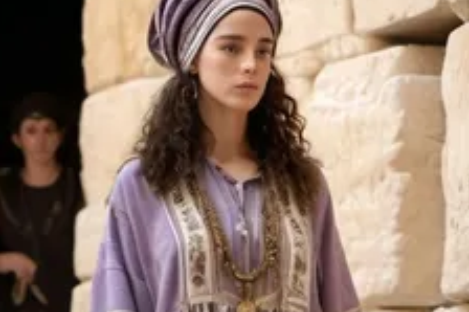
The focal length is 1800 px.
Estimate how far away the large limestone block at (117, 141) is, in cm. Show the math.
Edge pixels: (146, 77), (87, 205)
Actual size ≈ 42.7 cm
Size in pixels = √((146 - 87)² + (205 - 77)²) = 141 px
Depth = focal length · actual size / size in pixels = 1800 · 42.7 / 141 = 545.1 cm
